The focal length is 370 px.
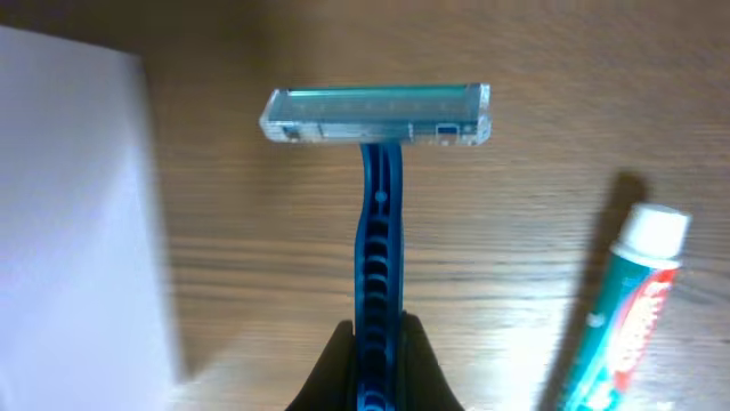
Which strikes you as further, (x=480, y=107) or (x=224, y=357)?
(x=224, y=357)

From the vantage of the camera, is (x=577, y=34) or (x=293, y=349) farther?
(x=293, y=349)

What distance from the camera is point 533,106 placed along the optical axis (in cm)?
16.3

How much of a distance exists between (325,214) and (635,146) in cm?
14.4

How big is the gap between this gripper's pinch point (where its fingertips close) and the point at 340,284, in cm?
10.0

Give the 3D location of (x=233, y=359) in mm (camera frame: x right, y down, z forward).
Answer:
(-74, 90, 213)

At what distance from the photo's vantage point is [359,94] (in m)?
0.073

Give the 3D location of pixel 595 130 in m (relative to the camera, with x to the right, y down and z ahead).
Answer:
(0.103, -0.032, 0.162)

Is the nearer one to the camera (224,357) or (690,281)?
(690,281)

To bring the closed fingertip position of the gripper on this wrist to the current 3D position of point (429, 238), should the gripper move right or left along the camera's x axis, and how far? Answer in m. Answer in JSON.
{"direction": "right", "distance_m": 0.033}

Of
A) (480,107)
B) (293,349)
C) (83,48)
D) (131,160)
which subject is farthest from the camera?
(293,349)

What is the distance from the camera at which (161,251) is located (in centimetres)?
19.7

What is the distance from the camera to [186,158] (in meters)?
0.187

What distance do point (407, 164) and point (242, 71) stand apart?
8.9 cm

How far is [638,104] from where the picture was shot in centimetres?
15.8

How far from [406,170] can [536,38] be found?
79 millimetres

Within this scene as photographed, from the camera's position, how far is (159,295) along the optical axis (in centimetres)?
19.8

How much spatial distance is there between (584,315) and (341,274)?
4.86 inches

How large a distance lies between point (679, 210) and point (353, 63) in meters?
0.162

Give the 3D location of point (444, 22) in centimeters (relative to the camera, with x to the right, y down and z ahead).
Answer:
(3.6, -7.8, 15.9)

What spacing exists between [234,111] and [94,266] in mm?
90

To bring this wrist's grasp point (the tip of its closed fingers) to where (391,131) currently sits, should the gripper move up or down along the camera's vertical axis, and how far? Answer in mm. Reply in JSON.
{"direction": "up", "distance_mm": 49}

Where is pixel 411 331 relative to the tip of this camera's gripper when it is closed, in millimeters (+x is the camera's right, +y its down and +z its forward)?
(11, -6, -11)

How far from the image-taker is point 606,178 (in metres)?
0.166

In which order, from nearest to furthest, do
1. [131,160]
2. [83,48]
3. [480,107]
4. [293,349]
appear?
[480,107] < [83,48] < [131,160] < [293,349]

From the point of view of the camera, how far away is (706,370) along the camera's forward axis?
0.184m

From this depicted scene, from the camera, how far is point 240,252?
0.643ft
